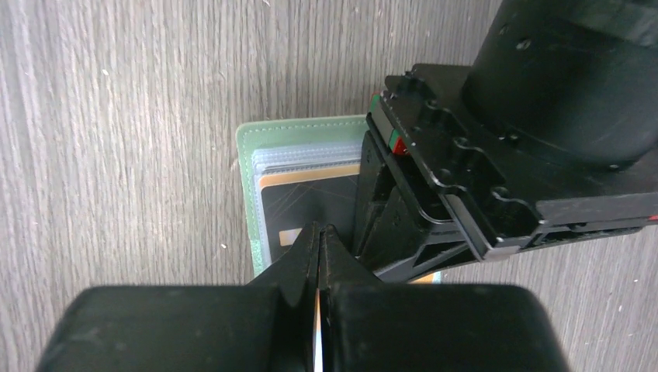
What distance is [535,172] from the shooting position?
89mm

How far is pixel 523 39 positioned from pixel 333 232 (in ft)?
0.278

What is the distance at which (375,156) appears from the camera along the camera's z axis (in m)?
0.129

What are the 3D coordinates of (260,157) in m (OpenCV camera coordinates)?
(-0.028, -0.014, 0.148)

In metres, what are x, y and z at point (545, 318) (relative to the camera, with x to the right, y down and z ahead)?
(0.022, 0.013, 0.033)

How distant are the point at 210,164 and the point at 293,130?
43mm

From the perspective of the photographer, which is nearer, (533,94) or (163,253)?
(533,94)

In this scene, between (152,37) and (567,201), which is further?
(152,37)

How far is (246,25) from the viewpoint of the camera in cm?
14.9

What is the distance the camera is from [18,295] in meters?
0.153

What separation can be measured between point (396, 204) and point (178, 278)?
0.390 ft

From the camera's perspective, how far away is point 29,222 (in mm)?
148

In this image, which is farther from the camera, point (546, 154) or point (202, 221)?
point (202, 221)

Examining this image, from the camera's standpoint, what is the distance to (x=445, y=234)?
99 mm

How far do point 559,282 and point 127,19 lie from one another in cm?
27.9

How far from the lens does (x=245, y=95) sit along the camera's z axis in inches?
6.10

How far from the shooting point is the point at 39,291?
0.508ft

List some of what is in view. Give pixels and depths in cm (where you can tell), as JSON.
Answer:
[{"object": "dark-and-orange plastic credit card", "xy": [306, 203], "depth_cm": 15.3}, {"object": "grey wood-grain table", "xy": [116, 155], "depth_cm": 14.9}, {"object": "thin whitish plastic credit card", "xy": [316, 341]}, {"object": "small mint-green folding card holder", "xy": [247, 147], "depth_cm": 15.0}]
